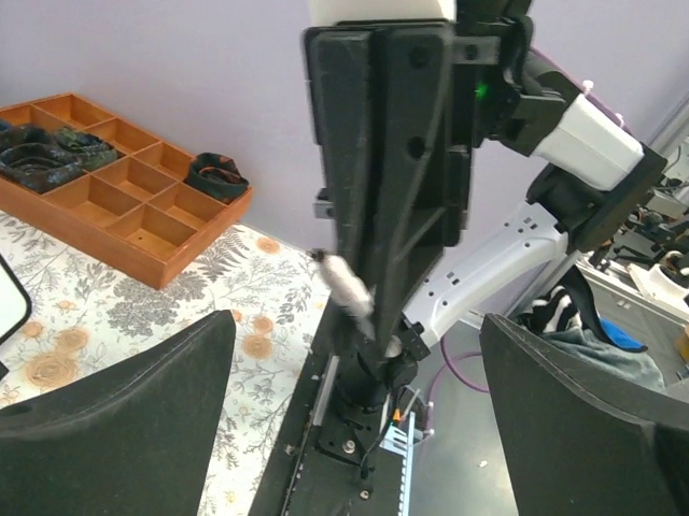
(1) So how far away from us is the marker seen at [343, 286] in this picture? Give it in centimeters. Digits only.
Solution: 15.7
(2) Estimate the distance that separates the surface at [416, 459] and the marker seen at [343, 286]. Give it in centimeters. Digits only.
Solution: 47.4
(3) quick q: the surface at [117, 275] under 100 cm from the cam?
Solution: yep
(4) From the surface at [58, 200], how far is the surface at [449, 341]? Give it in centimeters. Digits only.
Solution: 60.5
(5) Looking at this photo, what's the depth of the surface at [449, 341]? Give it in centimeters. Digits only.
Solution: 76.6
